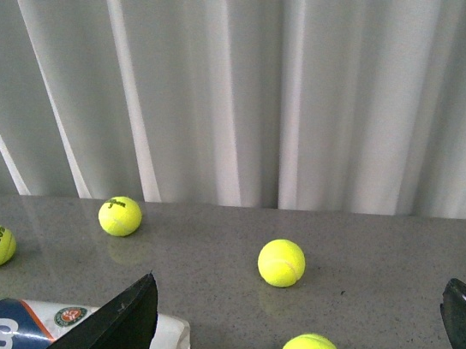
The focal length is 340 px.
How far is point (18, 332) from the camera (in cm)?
33.6
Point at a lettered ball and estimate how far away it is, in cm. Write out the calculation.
Pixel: (120, 214)
Endpoints: (120, 197), (120, 235)
Span in the image = 235 − 197 = 38 px
True span ≈ 6.6 cm
Depth = focal length × true span / span in the image = 340 × 6.6 / 38 = 59.1 cm
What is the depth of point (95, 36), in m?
0.574
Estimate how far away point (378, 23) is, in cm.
51.9
